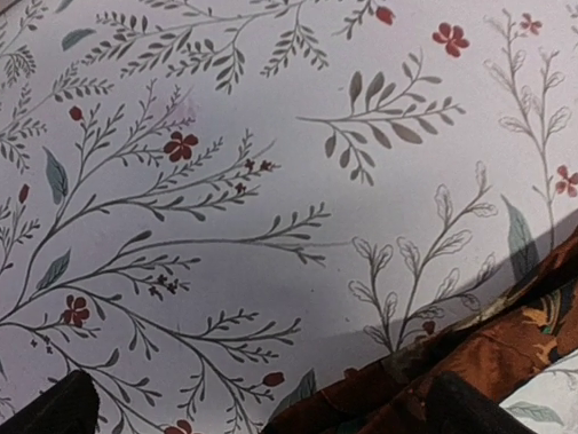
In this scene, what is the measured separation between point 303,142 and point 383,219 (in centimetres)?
4.3

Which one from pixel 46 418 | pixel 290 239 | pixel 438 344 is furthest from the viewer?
pixel 290 239

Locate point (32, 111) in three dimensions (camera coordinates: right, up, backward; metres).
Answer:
(-0.138, 0.056, -0.174)

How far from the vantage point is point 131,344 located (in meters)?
0.153

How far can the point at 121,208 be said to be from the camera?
160 mm

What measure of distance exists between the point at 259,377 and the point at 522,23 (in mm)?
195

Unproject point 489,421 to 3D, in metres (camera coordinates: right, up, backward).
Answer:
(0.043, -0.044, -0.069)

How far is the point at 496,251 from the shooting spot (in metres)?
0.139

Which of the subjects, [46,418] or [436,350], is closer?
[46,418]

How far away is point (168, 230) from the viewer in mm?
156

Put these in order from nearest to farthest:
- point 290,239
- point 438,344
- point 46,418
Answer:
point 46,418, point 438,344, point 290,239

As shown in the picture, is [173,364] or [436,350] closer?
[436,350]

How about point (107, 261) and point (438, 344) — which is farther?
point (107, 261)

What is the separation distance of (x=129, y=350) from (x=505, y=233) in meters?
0.162

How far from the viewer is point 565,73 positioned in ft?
0.463

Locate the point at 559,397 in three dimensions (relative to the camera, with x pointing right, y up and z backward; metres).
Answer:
(0.116, -0.077, -0.127)

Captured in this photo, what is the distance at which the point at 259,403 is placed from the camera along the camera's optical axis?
14.4cm

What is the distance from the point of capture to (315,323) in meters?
0.145

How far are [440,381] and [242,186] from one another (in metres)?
0.102

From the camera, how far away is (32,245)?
16.5cm

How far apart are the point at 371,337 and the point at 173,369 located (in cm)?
8.1

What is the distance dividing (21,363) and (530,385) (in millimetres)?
238

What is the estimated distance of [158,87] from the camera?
164 mm
